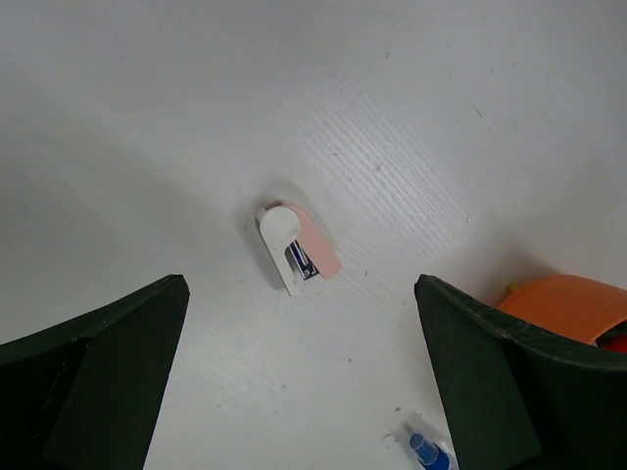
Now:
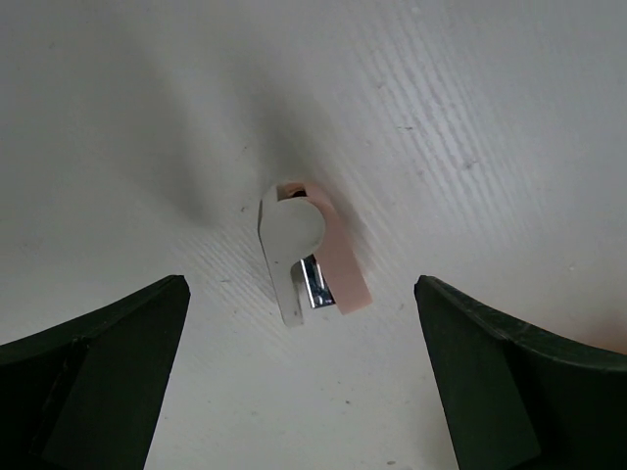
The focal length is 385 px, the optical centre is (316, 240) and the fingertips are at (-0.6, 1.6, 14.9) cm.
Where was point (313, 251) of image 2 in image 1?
[295, 237]
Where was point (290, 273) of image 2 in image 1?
[285, 256]
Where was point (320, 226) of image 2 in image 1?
[296, 221]
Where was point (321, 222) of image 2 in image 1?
[296, 218]
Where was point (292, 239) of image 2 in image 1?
[280, 232]
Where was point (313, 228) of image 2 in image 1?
[292, 223]
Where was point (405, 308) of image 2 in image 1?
[369, 275]
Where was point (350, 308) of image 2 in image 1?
[330, 275]
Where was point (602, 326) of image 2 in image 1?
[506, 257]
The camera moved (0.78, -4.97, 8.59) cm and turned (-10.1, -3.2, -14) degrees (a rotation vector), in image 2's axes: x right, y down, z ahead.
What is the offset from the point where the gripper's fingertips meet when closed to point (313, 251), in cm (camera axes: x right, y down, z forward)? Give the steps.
Match in image 1: (295, 237)
Lens distortion: small
Without the rotation = (295, 237) rotated by (10.1, 3.2, 14) degrees = (326, 167)
Parallax in y = 167 − 251 = -84 px
Pixels from centre = 167 − 240 = -73 px
Depth = (focal length × move down − pixels from centre × move ahead) / parallax = (385 × (-4.97) − (-73) × 8.59) / (-84) = (-1913.45 − (-627.07)) / (-84) = -1286.38 / (-84) = 15.3 cm
Right of the camera = (x − centre x) × depth / focal length = (313 − 316) × 15.3 / 385 = -0.1 cm
Down from the camera = (y − centre y) × depth / focal length = (251 − 240) × 15.3 / 385 = 0.4 cm
Offset = (right, down, depth) − fingertips = (-0.1, 0.4, 15.3) − (-0.6, 1.6, 14.9) = (0.5, -1.2, 0.4) cm
Is that point where the fingertips would close? maybe
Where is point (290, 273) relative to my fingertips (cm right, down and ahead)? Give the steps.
Match in image 1: (285, 256)
Lens distortion: small
Without the rotation = (285, 256) rotated by (10.1, 3.2, 14) degrees = (312, 183)
Parallax in y = 183 − 273 = -90 px
Pixels from centre = 183 − 240 = -57 px
Depth = (focal length × move down − pixels from centre × move ahead) / parallax = (385 × (-4.97) − (-57) × 8.59) / (-90) = (-1913.45 − (-489.63)) / (-90) = -1423.82 / (-90) = 15.8 cm
Right of the camera = (x − centre x) × depth / focal length = (290 − 316) × 15.8 / 385 = -1.1 cm
Down from the camera = (y − centre y) × depth / focal length = (273 − 240) × 15.8 / 385 = 1.4 cm
Offset = (right, down, depth) − fingertips = (-1.1, 1.4, 15.8) − (-0.6, 1.6, 14.9) = (-0.5, -0.2, 0.9) cm
Is that point where the fingertips would close? maybe
